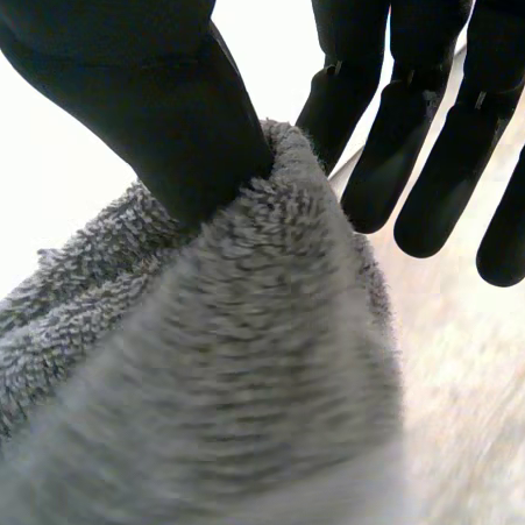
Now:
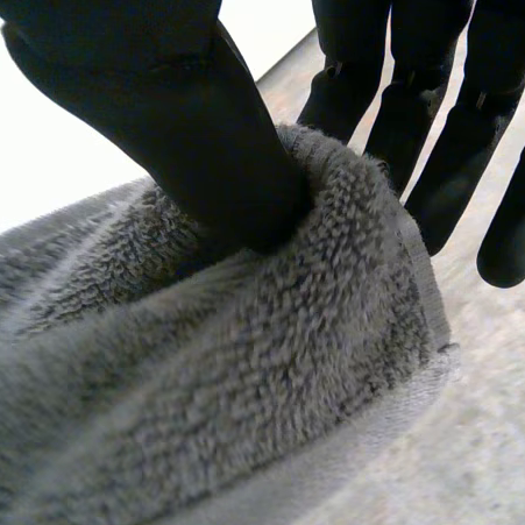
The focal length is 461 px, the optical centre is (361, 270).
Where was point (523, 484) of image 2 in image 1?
out of view
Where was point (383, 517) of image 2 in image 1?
out of view
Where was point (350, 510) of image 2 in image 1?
out of view
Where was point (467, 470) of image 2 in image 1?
out of view
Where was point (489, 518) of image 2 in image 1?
out of view
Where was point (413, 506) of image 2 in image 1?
out of view
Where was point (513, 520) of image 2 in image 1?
out of view
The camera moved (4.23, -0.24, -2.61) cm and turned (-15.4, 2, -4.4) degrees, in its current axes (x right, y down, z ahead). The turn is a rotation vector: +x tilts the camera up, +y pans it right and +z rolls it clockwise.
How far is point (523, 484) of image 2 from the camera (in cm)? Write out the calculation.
Same point in image 1: out of view, so can't triangulate
Estimated depth ~ 58.1 cm
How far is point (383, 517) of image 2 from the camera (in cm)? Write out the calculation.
Same point in image 1: out of view, so can't triangulate
Estimated depth ~ 61.4 cm
